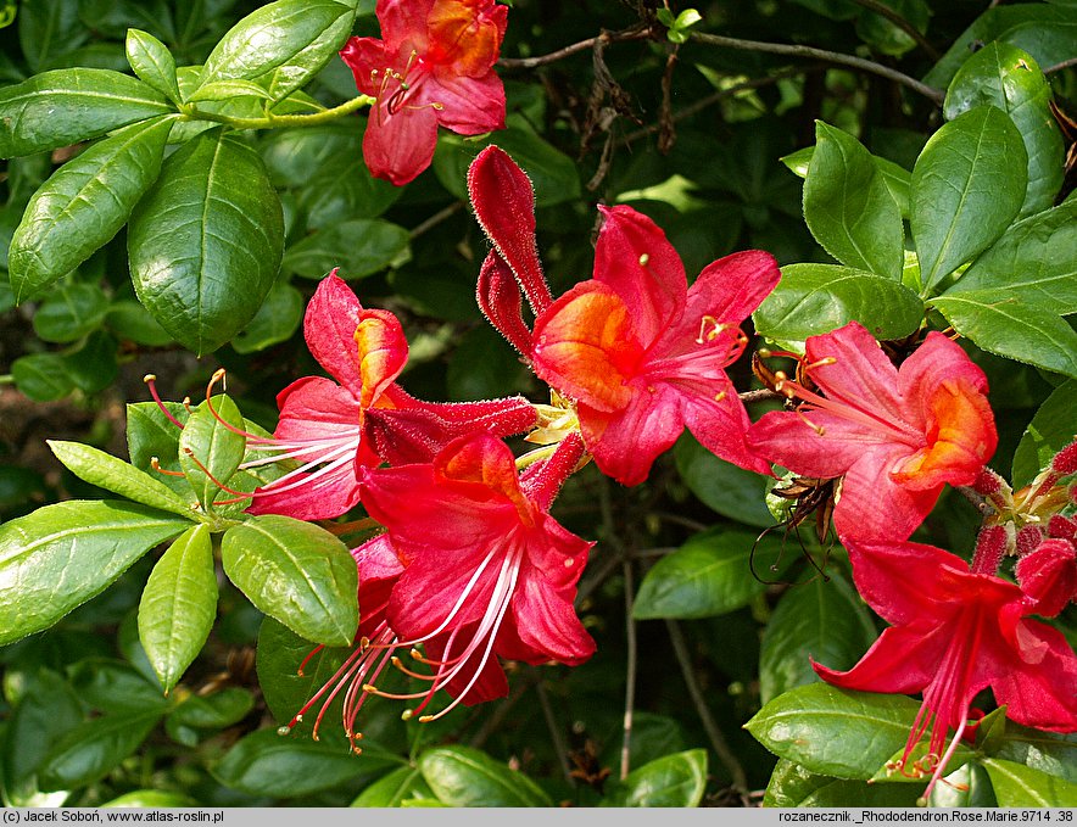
The distance from the camera to the red azalea flower at <481, 565> is 352 mm.
The Euclidean distance from pixel <319, 490> to the green leaf at <206, 241> measures 60 mm.
Of the pair the green leaf at <206, 241> and the branch at <824, 56>, the one farther out is the branch.
